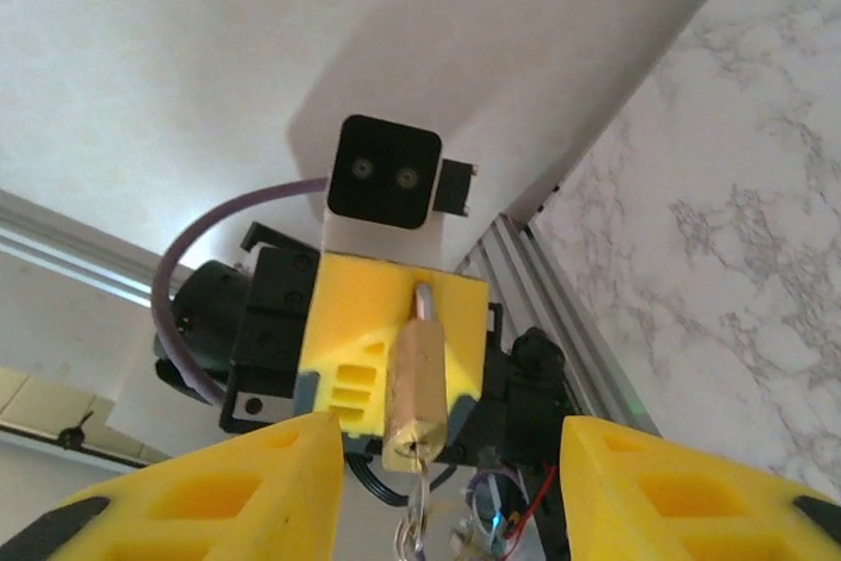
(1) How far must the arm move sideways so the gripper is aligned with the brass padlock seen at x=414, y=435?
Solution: 0.3 inches to the left.
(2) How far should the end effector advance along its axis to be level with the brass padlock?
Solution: About 0.5 inches.
